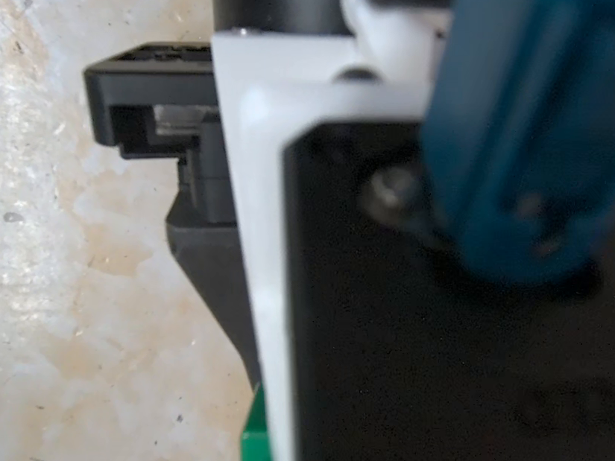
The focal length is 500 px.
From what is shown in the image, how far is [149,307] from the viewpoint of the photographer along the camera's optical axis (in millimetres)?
178

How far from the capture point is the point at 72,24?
0.531 ft

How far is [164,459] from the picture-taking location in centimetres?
18.7

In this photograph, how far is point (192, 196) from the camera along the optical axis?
4.28 inches

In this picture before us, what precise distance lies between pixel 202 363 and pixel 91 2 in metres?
0.116

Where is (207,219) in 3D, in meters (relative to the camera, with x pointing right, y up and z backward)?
(-0.020, 0.002, -0.106)

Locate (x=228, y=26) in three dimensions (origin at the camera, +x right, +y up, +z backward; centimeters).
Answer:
(-1.6, 3.9, -10.8)

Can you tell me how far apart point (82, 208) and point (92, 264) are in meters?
0.018

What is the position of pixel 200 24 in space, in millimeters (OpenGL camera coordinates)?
(-34, 61, -165)

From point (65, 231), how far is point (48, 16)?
0.204 feet

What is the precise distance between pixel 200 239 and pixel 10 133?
97 millimetres

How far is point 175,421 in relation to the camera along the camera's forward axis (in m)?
0.185

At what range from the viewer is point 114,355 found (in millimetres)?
179

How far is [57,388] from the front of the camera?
0.587 ft

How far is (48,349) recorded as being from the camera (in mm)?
176

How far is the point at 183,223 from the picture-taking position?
106 millimetres
